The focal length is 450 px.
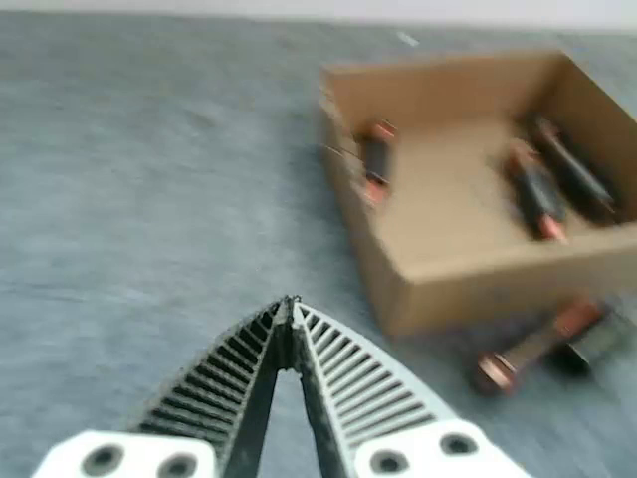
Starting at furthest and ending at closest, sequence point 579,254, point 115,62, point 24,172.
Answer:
point 115,62 > point 24,172 > point 579,254

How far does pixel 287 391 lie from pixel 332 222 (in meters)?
0.099

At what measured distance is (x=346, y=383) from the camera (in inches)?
3.73

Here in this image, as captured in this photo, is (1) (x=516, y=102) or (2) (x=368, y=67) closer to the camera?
(2) (x=368, y=67)

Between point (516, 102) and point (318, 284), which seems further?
point (516, 102)

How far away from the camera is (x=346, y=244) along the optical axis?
0.243m

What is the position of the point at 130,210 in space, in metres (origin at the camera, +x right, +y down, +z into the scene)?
(-0.108, -0.016, 0.259)

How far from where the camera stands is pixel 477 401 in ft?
0.621

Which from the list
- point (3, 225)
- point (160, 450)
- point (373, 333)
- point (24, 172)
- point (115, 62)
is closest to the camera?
point (160, 450)

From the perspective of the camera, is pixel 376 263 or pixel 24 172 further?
pixel 24 172

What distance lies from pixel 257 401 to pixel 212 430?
0.015 m

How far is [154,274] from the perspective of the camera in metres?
0.231

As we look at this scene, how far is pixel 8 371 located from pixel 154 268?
0.250 feet

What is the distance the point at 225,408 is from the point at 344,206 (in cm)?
17.7

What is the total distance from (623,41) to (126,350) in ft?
1.462

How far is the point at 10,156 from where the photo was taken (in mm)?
289

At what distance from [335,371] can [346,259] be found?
14.0 centimetres

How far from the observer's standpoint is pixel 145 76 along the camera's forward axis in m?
0.348

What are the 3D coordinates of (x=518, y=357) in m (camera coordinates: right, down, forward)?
(0.086, 0.051, 0.194)

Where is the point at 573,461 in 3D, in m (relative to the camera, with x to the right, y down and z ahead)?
(0.099, 0.086, 0.174)

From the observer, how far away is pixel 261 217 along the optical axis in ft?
0.838

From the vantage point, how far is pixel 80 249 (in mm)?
241

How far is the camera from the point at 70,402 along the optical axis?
18.9 cm
